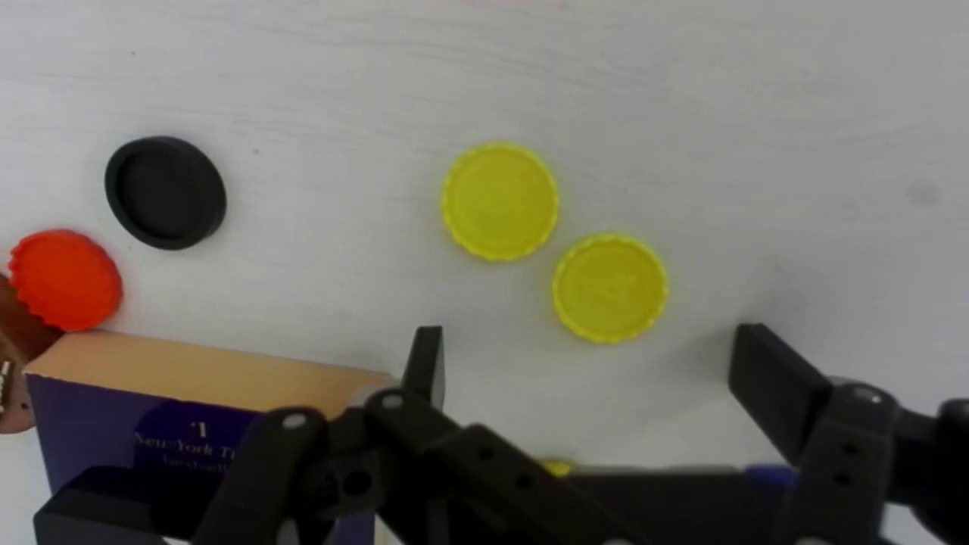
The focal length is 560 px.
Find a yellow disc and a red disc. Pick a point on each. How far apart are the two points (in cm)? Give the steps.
Yellow disc: pixel (610, 288), depth ≈ 15.2 cm
Red disc: pixel (65, 278), depth ≈ 17.0 cm
Gap in the image plane ≈ 16.2 cm
Depth gap = 17.0 - 15.2 = 1.8 cm
Distance = √(gap in the image plane² + depth gap²) = √(16.2² + 1.8²) = 16.3 cm
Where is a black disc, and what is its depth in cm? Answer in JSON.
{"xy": [165, 192], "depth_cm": 15.7}
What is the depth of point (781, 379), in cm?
13.4
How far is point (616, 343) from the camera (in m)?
0.16
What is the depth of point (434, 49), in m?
0.14
